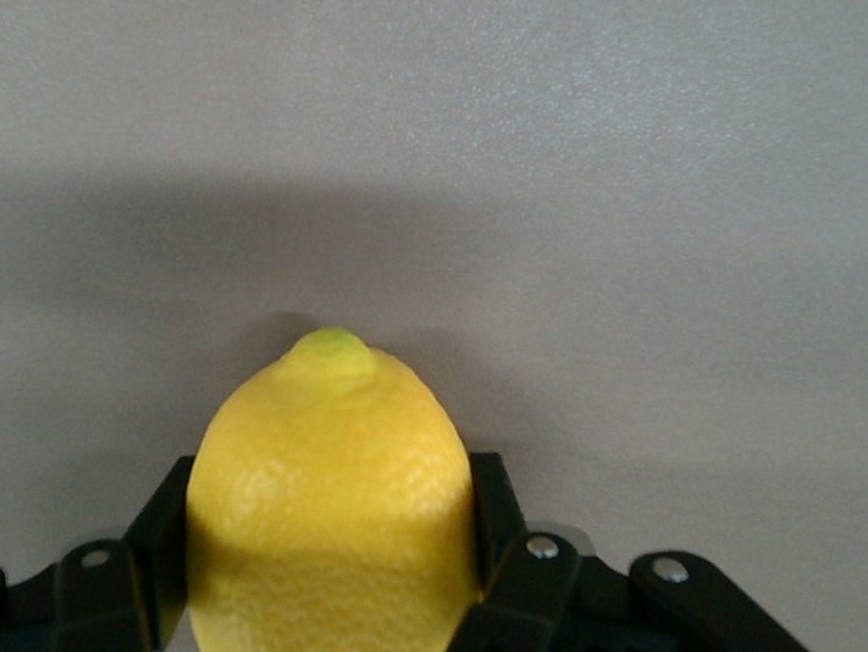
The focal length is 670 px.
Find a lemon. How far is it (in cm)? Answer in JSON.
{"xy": [331, 514], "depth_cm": 11.8}
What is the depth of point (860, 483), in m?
0.168
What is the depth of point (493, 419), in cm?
16.8
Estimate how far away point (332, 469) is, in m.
0.121
